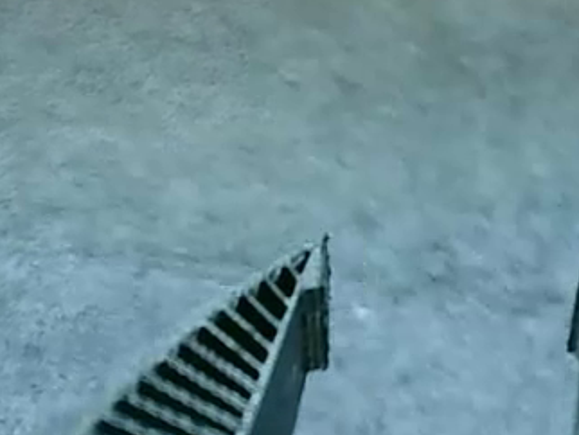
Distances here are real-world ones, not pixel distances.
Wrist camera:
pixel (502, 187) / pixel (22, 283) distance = 0.16 m
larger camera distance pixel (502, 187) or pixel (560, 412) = pixel (502, 187)
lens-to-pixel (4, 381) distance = 0.25 m
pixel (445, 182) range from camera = 0.27 m
